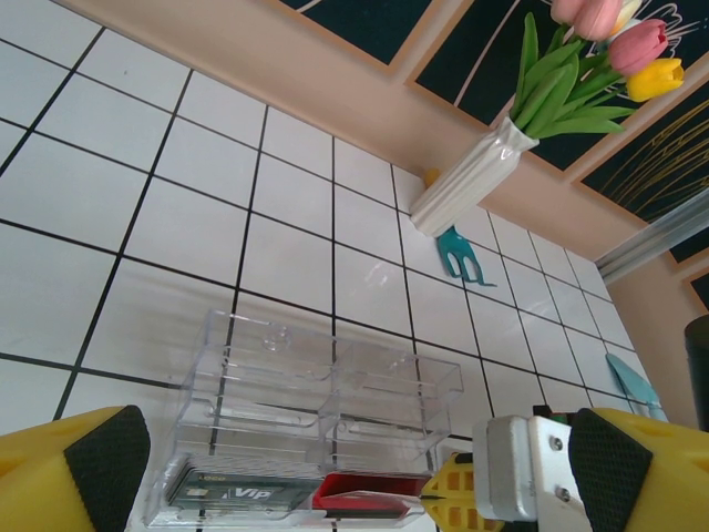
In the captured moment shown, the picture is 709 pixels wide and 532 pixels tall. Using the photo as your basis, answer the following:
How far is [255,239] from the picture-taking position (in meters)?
0.440

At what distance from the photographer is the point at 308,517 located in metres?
0.317

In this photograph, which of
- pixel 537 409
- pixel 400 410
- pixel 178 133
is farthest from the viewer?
pixel 178 133

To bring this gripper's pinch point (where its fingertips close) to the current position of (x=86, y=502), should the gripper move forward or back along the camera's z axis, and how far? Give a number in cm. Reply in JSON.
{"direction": "back", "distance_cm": 1.8}

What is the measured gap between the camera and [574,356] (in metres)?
0.635

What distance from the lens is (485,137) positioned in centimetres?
50.9

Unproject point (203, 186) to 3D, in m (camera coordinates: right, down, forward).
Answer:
(-0.151, -0.083, 0.442)

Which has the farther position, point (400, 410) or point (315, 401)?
point (400, 410)

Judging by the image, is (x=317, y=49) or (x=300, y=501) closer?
(x=300, y=501)

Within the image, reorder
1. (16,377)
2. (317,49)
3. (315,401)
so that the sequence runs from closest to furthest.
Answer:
(16,377)
(315,401)
(317,49)

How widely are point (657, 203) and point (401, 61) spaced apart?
552 mm

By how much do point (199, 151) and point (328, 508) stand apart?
36.6cm

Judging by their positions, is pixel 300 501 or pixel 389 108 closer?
pixel 300 501

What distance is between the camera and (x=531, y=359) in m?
0.574

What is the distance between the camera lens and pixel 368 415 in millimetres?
395

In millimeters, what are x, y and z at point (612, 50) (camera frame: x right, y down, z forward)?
(234, -197, 391)

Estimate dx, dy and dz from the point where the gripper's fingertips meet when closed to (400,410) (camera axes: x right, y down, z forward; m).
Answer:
(0.044, 0.101, 0.323)

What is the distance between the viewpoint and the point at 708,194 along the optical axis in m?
0.763

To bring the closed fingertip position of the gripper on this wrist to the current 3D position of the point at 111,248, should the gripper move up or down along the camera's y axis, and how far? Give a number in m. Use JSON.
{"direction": "up", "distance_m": 0.050}

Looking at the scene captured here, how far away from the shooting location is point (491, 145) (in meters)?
0.502

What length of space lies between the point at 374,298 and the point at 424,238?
0.157 m

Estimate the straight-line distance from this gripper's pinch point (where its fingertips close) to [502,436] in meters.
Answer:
0.122

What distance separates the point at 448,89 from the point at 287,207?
0.295 m

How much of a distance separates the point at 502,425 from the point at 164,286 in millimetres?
284

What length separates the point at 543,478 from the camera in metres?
0.175

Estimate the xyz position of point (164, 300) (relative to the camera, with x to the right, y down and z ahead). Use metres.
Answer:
(-0.152, 0.026, 0.354)

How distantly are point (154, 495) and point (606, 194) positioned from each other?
2.617 feet
